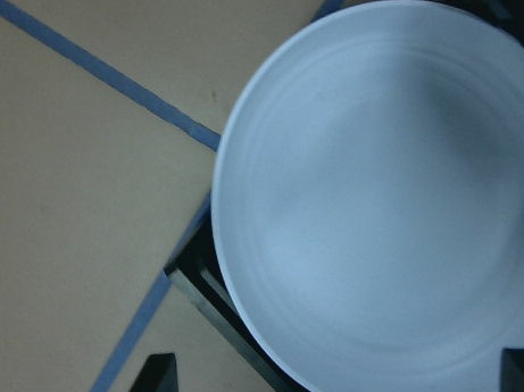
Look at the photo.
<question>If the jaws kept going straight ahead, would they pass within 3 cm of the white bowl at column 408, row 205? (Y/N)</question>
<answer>N</answer>
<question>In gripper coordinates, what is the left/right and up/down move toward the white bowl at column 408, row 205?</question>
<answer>5.0 cm to the right, 2.5 cm up</answer>
